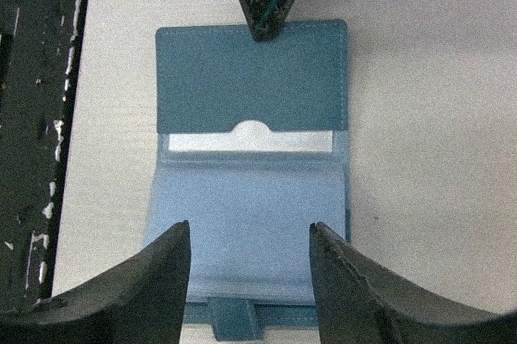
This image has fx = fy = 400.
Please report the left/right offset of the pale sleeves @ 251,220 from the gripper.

1 mm to the right.

